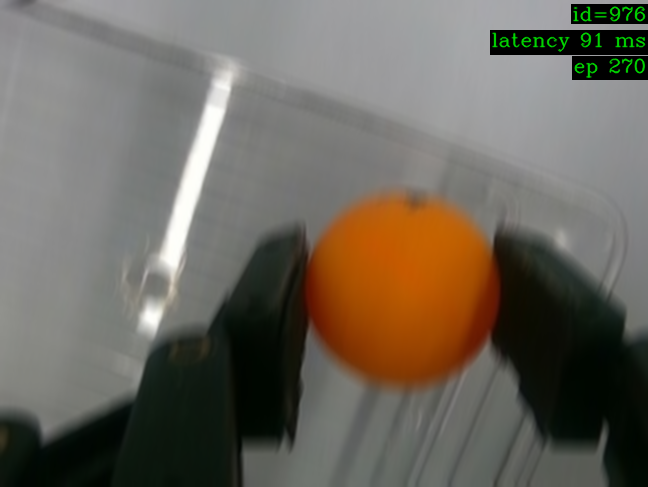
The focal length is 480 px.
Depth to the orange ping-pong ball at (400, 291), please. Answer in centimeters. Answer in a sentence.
Along the camera's viewing axis, the orange ping-pong ball at (400, 291) is 7.6 cm out.
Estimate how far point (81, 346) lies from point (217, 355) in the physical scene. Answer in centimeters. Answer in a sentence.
In the real scene, point (217, 355) and point (81, 346) are separated by 17.2 cm, point to point.
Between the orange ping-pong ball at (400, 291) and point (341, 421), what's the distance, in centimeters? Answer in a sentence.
Taking depth into account, the orange ping-pong ball at (400, 291) and point (341, 421) are 14.2 cm apart.
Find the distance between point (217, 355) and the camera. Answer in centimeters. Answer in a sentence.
From the viewpoint of this photo, point (217, 355) is 6.6 cm away.
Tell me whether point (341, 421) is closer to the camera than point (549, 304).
no
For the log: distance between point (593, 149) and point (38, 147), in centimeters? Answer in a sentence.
As the crow flies, point (593, 149) to point (38, 147) is 21.7 cm.
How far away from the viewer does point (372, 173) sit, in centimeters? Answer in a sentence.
Relative to the camera, point (372, 173) sits at a depth of 18.4 cm.
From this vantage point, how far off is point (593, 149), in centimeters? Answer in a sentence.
Measured from the camera, point (593, 149) is 17.3 cm away.
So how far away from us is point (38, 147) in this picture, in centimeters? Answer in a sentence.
From where the picture was taken, point (38, 147) is about 19.8 cm away.
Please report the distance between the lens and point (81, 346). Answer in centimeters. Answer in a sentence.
The depth of point (81, 346) is 21.1 cm.
